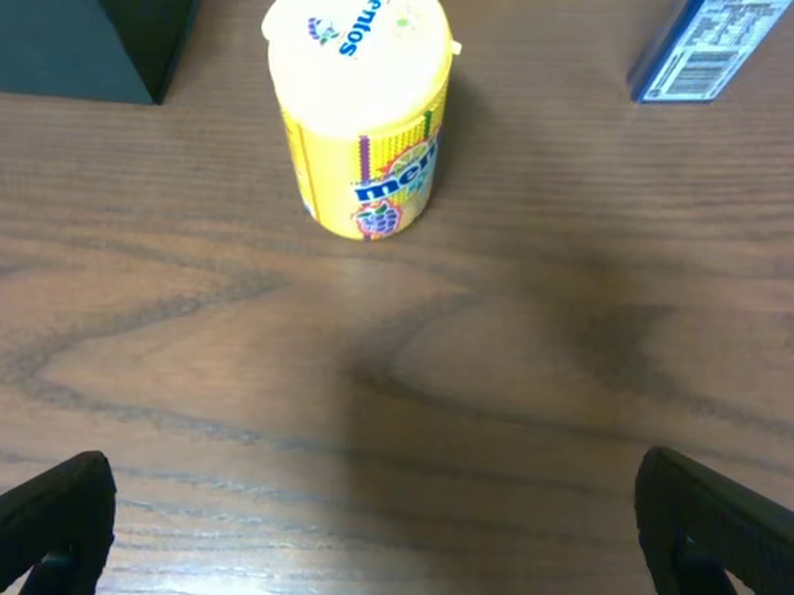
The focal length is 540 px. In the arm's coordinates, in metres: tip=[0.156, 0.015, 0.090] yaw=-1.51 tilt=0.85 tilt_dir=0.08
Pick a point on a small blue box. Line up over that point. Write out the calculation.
Small blue box: at (713, 32)
Spot straight below the gripper: (374, 513)
Offset right in the picture ≈ 0.138 m
Offset up in the picture ≈ 0.177 m
Picture right, in the arm's axes = (cos(yaw), sin(yaw)) = (cos(-1.51), sin(-1.51)) = (0.061, -0.998)
Picture up, in the arm's axes = (-sin(yaw), cos(yaw)) = (0.998, 0.061)
Move = offset right × picture right + offset up × picture up = 0.138 × (0.061, -0.998) + 0.177 × (0.998, 0.061) = (0.185, -0.127) m
Goal = tip + move = (0.156, 0.015) + (0.185, -0.127) = (0.341, -0.112) m
Distance to move = √(0.185² + (-0.127)²) = 0.224 m
Already lined up (within 0.02 m)? 0.224 ≥ 0.02, so no
